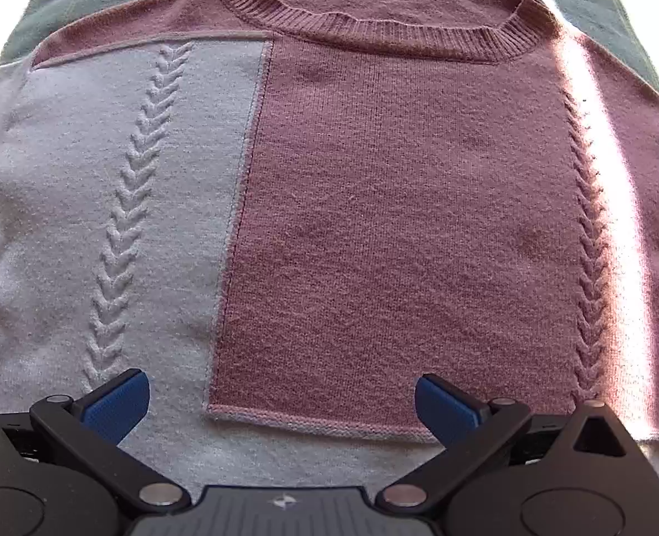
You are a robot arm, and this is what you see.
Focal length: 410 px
**Question:** The surface at x=286, y=233 and the surface at x=165, y=65: which is further from the camera? Answer in a sentence.
**Answer:** I'd go with the surface at x=165, y=65.

**Question:** What distance separates the surface at x=192, y=207 from the camera? A rough figure will do. Tell me briefly.
**Answer:** Around 182 mm.

**Question:** closer to camera: the surface at x=527, y=271 or the surface at x=46, y=431? Tell me briefly.
**Answer:** The surface at x=46, y=431.

**Question:** Which is closer: the surface at x=560, y=358, the surface at x=519, y=474? Tell me briefly.
**Answer:** The surface at x=519, y=474, I think.

**Question:** Distance between the surface at x=560, y=358 and the surface at x=192, y=207 please
A rough figure will do. Tell me briefly.
**Answer:** Approximately 185 mm.

**Question:** Give the 3D distance separating the surface at x=165, y=65 and the surface at x=46, y=431. A rough figure will do. Tell me briefly.
**Answer:** 212 mm or so.

**Question:** How far do you reckon the surface at x=286, y=233 is from the surface at x=527, y=271? A rough figure will do. Answer in a sentence.
**Answer:** I'd say 112 mm.

